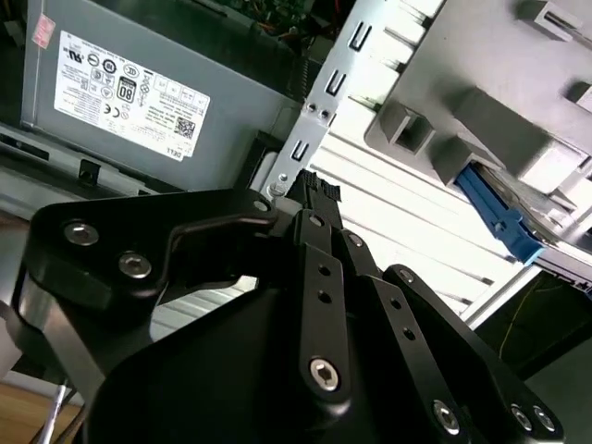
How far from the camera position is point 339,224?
0.137m

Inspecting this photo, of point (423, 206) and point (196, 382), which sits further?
point (423, 206)

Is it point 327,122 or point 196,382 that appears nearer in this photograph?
point 196,382

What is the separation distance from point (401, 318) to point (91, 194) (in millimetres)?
194

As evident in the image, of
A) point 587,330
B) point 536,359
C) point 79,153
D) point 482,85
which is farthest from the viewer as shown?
point 536,359

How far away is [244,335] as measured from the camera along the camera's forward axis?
7.4cm

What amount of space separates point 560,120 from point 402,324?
1.144 ft

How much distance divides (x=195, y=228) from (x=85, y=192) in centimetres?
15.6

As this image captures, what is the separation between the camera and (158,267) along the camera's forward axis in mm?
73

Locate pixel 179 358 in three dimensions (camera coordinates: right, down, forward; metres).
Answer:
(-0.020, 0.024, 0.063)

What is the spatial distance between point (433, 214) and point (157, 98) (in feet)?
1.034

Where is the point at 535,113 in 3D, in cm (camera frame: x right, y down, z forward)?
(22.0, -9.8, 33.1)

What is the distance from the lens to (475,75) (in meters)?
0.319

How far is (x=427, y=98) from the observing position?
0.333m

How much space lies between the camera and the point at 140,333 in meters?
0.071

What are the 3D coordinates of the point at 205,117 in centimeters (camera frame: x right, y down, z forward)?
(-4.8, -5.5, 19.6)

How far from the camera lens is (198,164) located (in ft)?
0.692

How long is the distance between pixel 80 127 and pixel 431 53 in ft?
0.907

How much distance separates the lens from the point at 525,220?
0.248m

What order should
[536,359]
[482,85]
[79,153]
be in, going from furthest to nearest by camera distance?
[536,359], [482,85], [79,153]

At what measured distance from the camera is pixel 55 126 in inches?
7.97

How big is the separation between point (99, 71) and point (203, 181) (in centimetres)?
7.7
